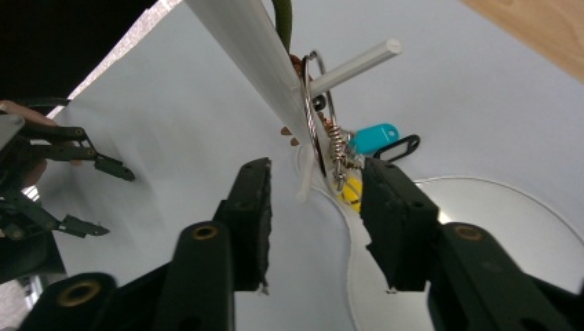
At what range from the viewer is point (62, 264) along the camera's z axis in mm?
486

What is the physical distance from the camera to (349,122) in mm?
284

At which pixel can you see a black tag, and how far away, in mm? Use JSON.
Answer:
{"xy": [400, 146], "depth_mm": 264}

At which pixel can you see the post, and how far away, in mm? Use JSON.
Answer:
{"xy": [255, 62], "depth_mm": 113}

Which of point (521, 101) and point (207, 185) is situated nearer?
point (521, 101)

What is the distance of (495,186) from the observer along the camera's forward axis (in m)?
0.228

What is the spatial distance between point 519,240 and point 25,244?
0.605 m

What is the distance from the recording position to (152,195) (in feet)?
1.089

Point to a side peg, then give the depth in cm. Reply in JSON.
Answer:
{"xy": [354, 65], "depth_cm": 12.5}

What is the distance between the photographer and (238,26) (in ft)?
0.312

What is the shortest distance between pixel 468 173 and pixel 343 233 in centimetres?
11.5

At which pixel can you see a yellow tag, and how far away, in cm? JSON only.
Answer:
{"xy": [350, 189], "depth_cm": 24.8}

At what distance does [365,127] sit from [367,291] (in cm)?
14.1

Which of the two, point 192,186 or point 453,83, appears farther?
point 192,186

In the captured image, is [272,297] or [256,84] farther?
[272,297]

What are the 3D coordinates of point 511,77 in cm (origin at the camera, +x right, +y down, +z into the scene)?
(18.7, -7.4, 25.2)

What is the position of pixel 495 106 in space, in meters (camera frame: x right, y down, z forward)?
(0.171, -0.049, 0.250)

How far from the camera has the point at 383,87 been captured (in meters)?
0.283

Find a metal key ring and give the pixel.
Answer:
(317,117)

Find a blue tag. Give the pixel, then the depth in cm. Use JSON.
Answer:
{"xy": [373, 137], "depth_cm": 26.0}

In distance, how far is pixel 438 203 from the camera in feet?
0.775

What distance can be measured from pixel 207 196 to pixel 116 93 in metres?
0.202

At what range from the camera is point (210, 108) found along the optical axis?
33.6 cm
